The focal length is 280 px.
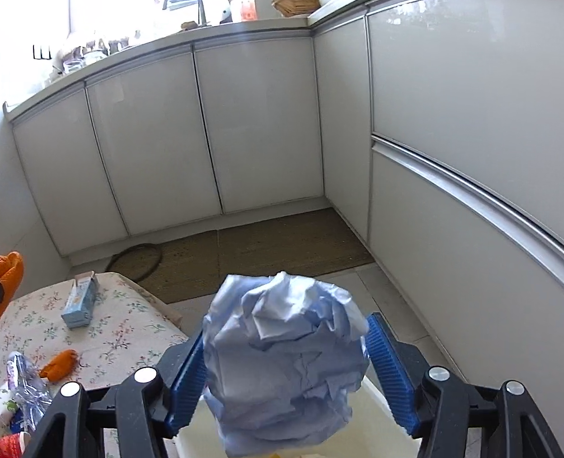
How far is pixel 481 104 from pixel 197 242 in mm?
994

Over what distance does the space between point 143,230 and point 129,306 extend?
0.68 m

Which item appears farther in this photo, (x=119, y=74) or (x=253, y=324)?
(x=119, y=74)

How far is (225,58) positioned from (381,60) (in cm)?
52.8

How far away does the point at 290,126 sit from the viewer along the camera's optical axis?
0.93 m

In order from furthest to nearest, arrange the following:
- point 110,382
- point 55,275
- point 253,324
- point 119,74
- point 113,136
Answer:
1. point 55,275
2. point 113,136
3. point 119,74
4. point 110,382
5. point 253,324

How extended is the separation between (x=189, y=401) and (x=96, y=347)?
15.50 inches

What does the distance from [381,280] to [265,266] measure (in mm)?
361

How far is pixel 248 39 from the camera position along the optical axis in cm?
75.0

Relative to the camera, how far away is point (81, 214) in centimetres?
90.3

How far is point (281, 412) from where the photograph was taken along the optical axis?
0.281 feet

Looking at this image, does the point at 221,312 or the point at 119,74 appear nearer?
the point at 221,312

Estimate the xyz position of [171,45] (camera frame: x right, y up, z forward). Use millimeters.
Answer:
(-353, 593, 698)

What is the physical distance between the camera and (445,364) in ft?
1.59

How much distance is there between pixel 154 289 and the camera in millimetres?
840

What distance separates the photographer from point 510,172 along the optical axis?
9.89 inches

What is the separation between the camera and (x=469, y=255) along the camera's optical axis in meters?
0.36

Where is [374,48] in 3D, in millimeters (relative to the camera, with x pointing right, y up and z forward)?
(190, 388, 477)

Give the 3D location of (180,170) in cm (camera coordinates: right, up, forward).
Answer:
(-35.7, 20.9, 92.9)

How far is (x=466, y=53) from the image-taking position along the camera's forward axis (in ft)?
0.85

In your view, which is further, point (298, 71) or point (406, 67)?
point (298, 71)

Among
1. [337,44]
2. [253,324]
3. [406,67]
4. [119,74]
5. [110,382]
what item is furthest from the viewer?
[119,74]

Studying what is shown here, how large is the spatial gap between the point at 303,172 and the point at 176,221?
0.52 metres
